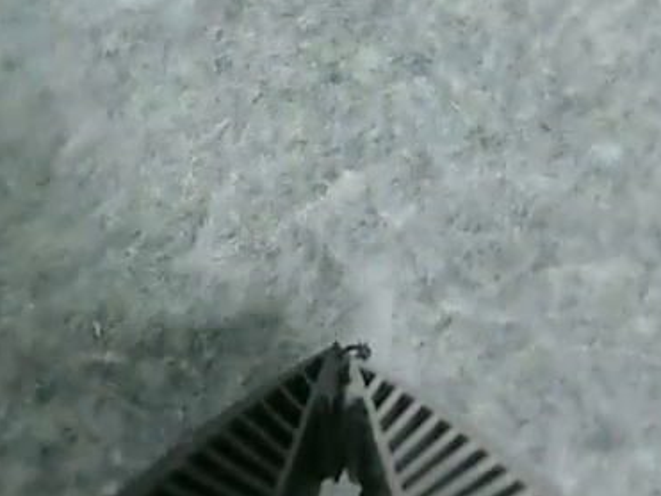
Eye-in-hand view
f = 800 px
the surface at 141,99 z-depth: 167mm
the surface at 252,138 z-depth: 160mm
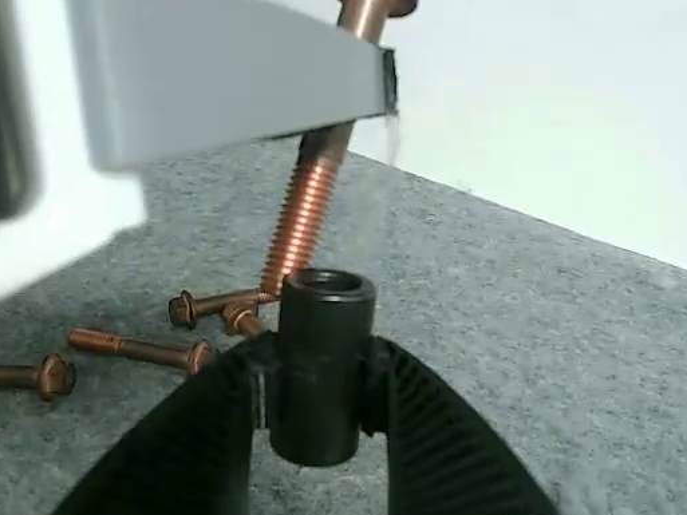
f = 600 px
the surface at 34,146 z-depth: 66mm
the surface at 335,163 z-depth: 123mm
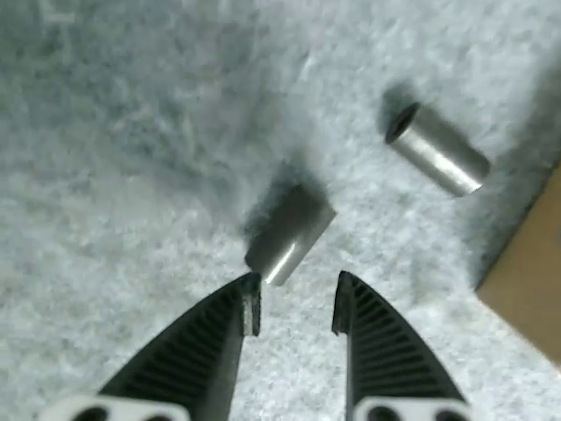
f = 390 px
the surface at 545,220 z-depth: 147mm
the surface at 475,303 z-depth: 164mm
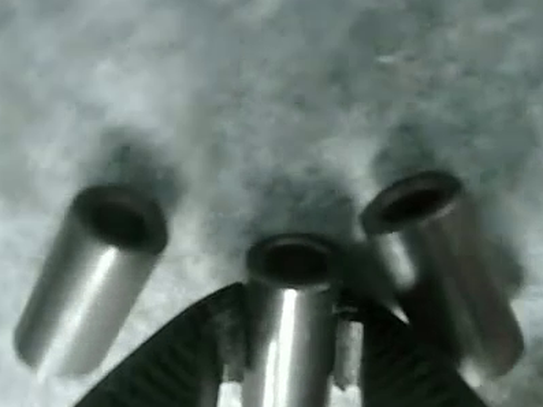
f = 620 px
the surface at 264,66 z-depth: 99mm
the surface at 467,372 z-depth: 104mm
